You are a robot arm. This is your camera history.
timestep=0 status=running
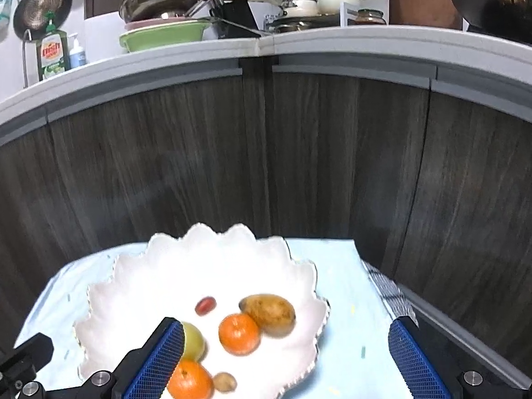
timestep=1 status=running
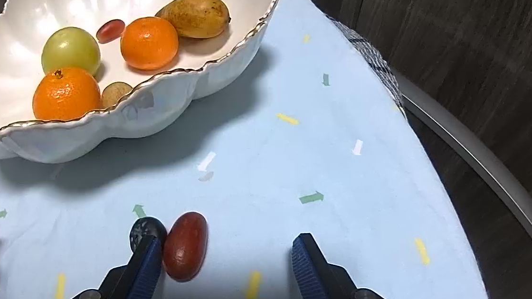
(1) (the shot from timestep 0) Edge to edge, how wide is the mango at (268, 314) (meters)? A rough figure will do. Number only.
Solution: 0.04
